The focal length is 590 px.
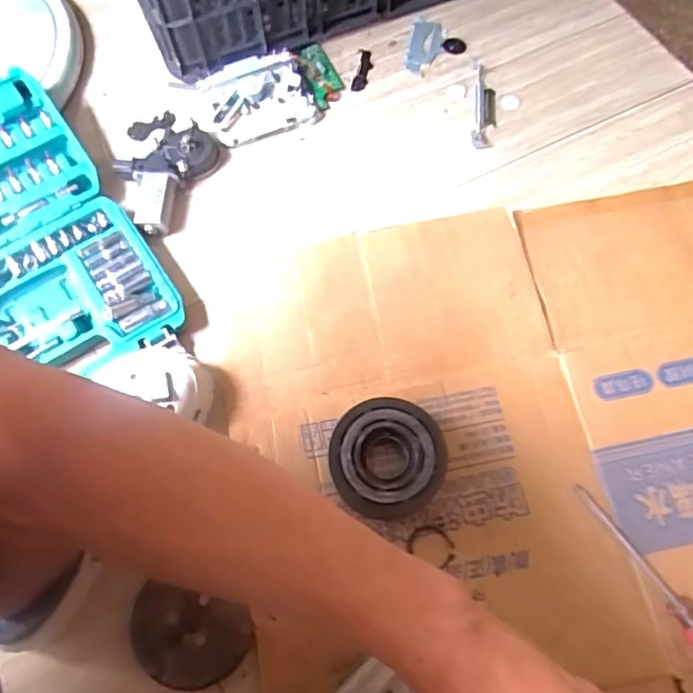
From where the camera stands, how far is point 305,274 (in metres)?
0.598

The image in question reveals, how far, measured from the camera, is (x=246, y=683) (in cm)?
48.0

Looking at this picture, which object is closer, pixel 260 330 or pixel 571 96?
pixel 260 330

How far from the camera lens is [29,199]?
640 mm

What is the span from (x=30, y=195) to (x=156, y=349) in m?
0.239

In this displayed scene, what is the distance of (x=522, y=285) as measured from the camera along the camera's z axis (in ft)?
1.936

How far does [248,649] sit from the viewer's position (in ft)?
1.597

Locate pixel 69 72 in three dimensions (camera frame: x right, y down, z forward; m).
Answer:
(-0.341, -0.337, 0.728)

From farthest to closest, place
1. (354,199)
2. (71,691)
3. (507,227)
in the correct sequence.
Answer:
(354,199) → (507,227) → (71,691)

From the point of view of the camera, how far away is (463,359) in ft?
1.893

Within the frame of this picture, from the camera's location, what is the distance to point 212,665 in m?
0.478

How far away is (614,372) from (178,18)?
0.590 metres

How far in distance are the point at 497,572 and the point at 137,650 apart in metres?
0.308

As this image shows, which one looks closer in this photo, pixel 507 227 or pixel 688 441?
pixel 688 441

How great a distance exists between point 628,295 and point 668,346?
0.063 m

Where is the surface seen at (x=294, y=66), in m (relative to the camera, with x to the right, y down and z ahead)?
(-0.063, -0.340, 0.716)

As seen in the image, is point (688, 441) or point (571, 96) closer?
point (688, 441)

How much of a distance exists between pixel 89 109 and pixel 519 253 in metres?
0.537

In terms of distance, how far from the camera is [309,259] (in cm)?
59.9

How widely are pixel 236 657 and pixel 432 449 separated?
0.234m

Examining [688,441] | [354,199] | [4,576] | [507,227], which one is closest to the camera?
[4,576]

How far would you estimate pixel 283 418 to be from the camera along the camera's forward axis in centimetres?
55.7

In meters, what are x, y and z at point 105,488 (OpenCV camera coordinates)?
(-0.105, 0.062, 0.258)
